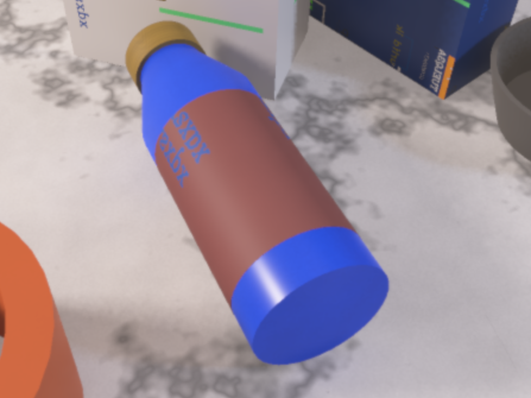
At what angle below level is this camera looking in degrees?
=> 48°.
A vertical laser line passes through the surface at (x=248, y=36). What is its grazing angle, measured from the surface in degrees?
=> 0°.
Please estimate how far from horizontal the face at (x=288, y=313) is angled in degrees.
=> 90°.
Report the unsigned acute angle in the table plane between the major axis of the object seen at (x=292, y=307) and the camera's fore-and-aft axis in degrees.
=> 27°.
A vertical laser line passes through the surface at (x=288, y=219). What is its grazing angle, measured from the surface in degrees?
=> 85°.
